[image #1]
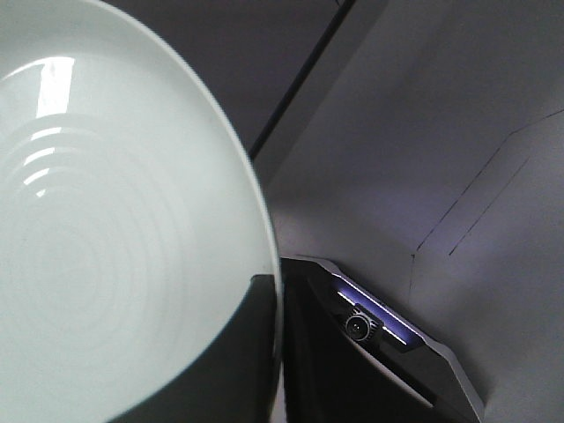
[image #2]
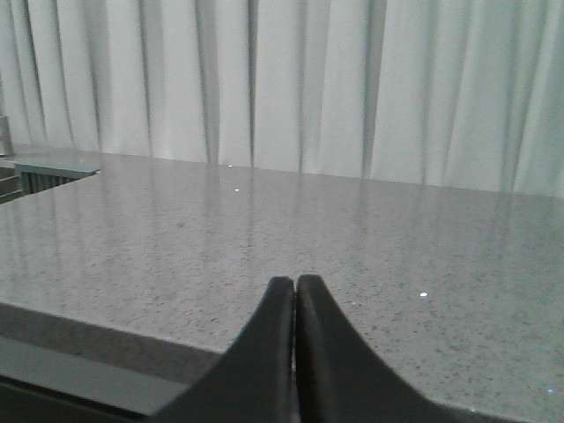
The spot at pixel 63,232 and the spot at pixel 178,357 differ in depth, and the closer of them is the spot at pixel 178,357.
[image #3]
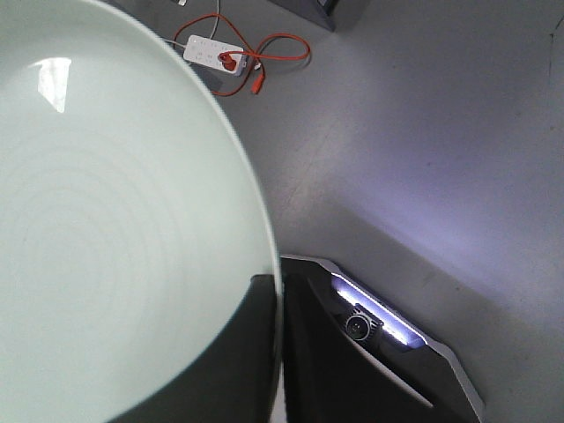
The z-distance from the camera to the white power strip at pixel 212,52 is 51 inches.
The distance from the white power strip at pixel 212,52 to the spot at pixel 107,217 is 48 inches.
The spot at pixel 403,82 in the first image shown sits 42 inches from the camera.
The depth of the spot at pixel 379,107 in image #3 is 44 inches.
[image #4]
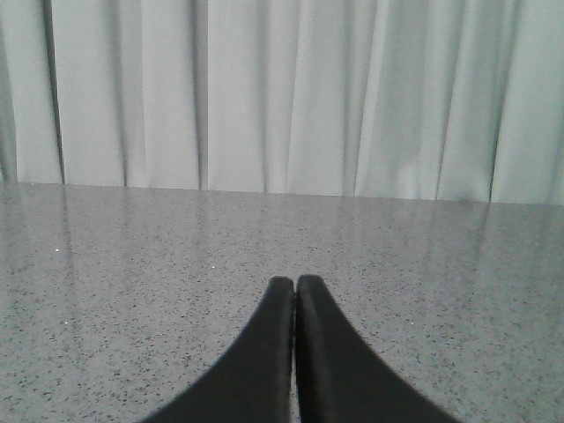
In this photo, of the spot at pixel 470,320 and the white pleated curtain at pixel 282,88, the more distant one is the white pleated curtain at pixel 282,88.
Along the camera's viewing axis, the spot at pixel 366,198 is 30 inches out.
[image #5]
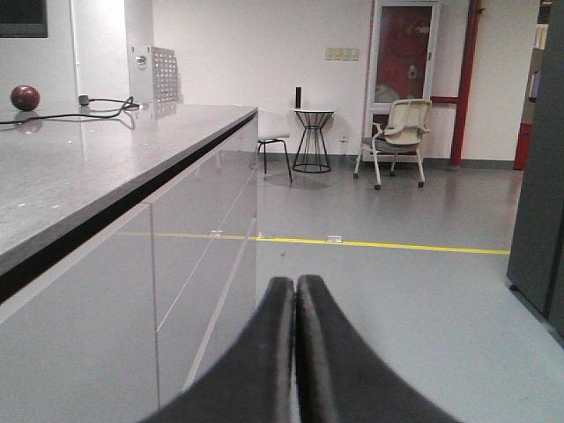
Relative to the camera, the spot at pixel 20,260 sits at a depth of 13 inches.
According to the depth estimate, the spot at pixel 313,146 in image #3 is 46 inches from the camera.
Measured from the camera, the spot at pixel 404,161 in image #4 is 30 inches away.
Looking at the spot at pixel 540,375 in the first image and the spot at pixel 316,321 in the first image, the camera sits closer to the spot at pixel 316,321 in the first image.
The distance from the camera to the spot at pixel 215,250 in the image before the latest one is 20 inches.
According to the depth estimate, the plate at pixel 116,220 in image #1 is 6 inches from the camera.
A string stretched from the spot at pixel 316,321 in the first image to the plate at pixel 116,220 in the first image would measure 4 inches.
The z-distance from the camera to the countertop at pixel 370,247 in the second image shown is 22 inches.
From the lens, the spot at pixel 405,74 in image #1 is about 42 inches away.
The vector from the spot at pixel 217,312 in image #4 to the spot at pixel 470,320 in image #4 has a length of 9 inches.
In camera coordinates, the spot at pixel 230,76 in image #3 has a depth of 50 inches.
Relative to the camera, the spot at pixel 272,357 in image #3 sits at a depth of 4 inches.
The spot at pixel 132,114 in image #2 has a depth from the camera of 42 inches.
